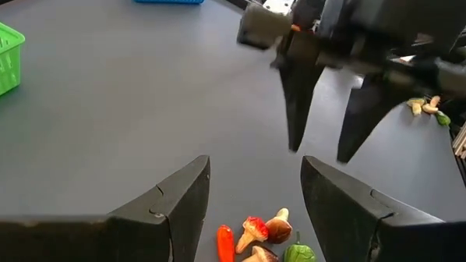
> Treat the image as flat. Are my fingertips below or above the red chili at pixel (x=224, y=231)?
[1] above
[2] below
1
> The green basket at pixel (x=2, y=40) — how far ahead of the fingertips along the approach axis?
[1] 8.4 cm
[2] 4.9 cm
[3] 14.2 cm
3
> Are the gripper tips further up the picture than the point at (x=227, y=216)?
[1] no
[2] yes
2
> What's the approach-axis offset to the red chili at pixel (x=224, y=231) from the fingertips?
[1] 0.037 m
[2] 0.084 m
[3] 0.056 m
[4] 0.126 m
2
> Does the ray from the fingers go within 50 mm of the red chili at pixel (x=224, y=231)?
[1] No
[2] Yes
1
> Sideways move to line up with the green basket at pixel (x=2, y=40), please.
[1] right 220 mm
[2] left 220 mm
2
